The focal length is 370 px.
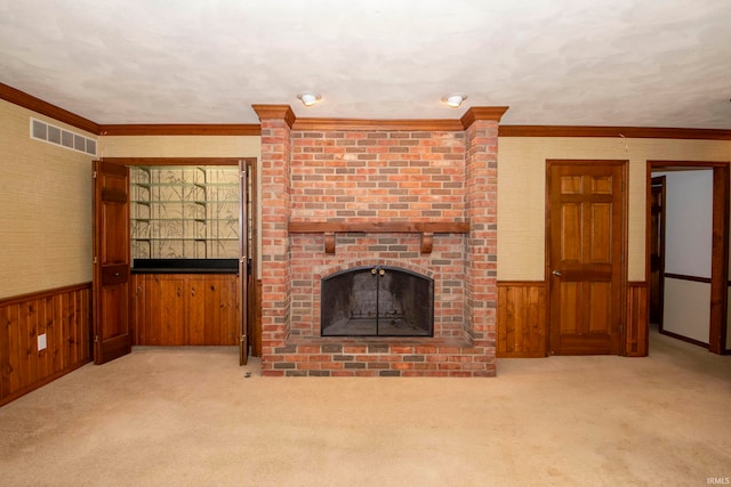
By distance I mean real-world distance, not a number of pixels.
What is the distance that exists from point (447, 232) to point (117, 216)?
3282 mm

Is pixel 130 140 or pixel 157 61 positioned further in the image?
pixel 130 140

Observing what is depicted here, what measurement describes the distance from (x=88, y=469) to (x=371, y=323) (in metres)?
2.37

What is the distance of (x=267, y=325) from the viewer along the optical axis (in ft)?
10.9

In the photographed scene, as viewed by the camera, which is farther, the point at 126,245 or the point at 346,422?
the point at 126,245

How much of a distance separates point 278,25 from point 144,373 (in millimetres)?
3108

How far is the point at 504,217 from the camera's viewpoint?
378 centimetres

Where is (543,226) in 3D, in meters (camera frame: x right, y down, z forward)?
(1.82, -0.18, 3.80)

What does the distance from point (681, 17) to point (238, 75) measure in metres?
2.61

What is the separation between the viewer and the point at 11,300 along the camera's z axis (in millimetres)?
2826

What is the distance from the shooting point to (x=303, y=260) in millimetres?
3668

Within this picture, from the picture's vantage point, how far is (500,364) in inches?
142

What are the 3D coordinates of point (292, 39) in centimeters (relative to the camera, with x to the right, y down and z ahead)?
(-42, -117, 213)

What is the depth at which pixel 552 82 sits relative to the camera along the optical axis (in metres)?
2.70

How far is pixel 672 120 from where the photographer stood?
139 inches

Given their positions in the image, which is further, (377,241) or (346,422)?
(377,241)

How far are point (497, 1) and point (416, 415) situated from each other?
253cm

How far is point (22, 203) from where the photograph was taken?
116 inches

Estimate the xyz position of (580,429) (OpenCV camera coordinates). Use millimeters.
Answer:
(1409, 1218, 2430)

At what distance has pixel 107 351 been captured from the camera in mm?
3631

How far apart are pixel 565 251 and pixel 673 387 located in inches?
56.2
